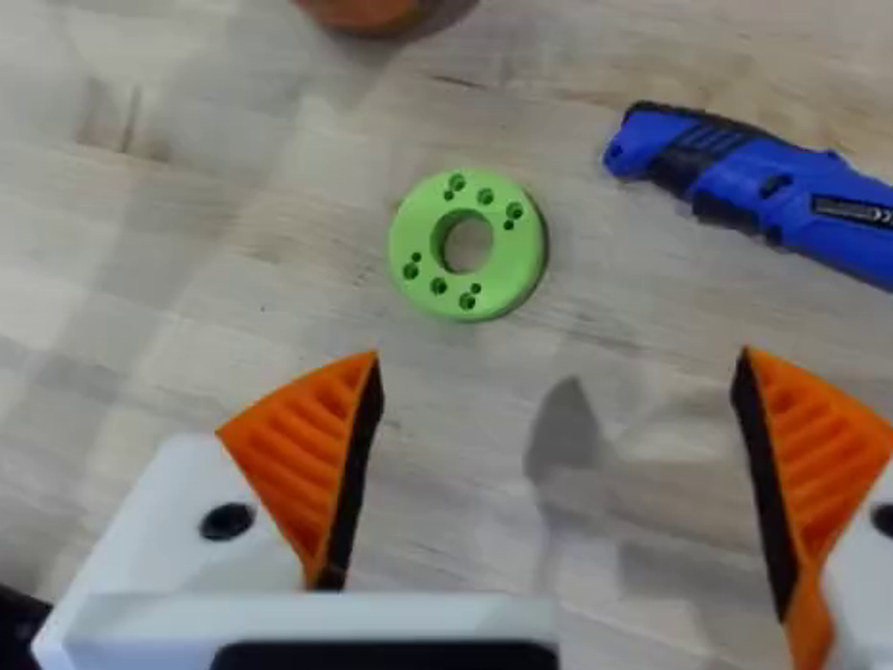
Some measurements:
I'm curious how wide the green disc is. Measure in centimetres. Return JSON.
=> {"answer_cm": 9.0}
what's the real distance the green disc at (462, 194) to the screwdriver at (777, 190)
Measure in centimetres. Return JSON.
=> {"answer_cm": 17.0}
